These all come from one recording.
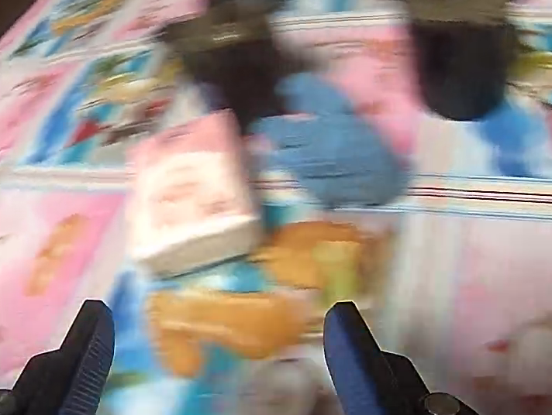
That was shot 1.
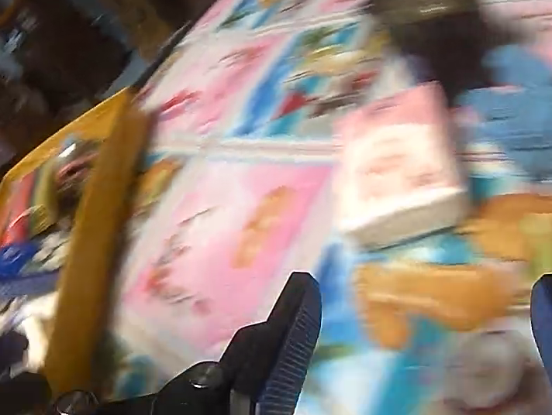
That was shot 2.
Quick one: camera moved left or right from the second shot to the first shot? right
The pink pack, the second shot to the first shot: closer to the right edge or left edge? left edge
